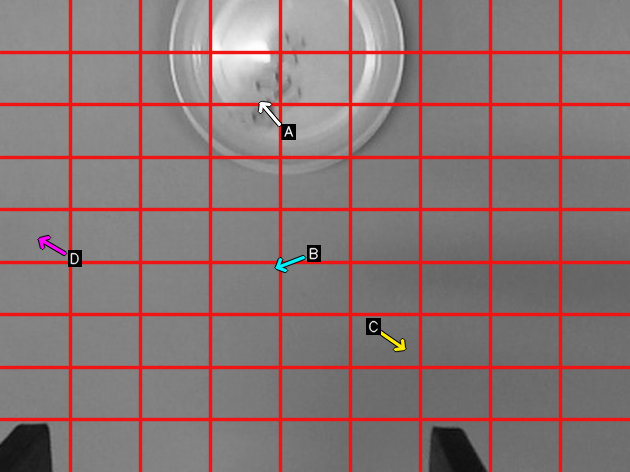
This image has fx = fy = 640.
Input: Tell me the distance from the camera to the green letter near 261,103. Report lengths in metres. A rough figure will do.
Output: Roughly 0.57 m
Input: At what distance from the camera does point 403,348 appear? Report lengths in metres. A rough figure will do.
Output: Roughly 0.62 m
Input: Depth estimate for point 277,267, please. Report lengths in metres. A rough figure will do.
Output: Roughly 0.61 m
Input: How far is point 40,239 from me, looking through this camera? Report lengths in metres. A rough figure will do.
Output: Roughly 0.60 m
